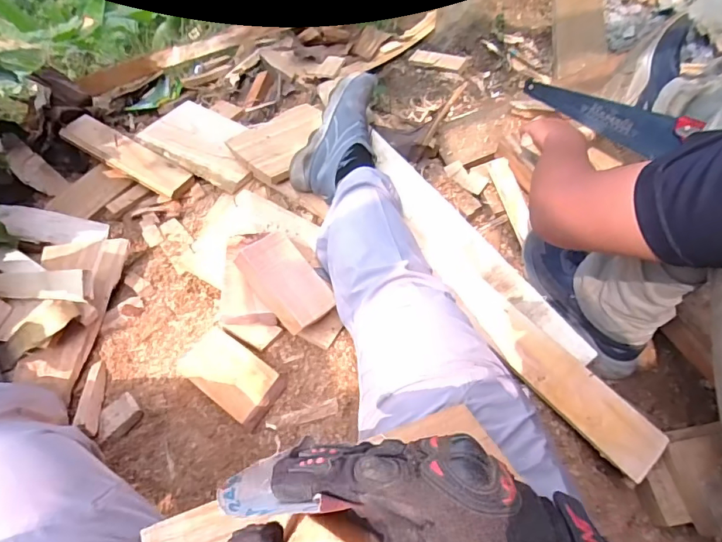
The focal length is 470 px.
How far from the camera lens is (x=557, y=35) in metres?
1.24

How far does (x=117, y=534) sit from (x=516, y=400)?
42.2 cm

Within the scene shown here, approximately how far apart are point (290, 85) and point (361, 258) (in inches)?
31.02

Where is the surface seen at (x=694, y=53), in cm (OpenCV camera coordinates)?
(86.2, -56.2, 121.4)

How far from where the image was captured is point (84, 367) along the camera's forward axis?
81.6 cm

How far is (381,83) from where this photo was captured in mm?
1350

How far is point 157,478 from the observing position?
0.69 m

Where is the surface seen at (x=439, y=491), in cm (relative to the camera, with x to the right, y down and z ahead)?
(4.1, 11.4, 24.4)

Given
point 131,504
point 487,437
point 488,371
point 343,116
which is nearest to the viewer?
point 131,504

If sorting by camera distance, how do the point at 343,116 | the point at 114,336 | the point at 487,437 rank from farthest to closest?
the point at 343,116 → the point at 114,336 → the point at 487,437

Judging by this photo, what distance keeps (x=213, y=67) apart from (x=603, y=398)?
1.45 m

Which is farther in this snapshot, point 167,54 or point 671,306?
point 167,54

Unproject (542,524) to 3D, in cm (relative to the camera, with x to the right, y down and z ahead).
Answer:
(9.7, 13.6, 25.1)

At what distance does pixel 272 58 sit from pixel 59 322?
976 millimetres

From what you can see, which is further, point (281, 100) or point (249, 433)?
point (281, 100)

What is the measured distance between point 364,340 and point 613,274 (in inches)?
15.17

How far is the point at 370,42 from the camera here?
136.2 centimetres

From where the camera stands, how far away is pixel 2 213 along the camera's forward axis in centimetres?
95.8

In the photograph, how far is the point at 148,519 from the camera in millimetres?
420

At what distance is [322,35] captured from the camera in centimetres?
145.9

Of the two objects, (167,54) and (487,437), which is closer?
(487,437)

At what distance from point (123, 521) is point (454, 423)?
32.2 cm

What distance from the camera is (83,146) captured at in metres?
1.10
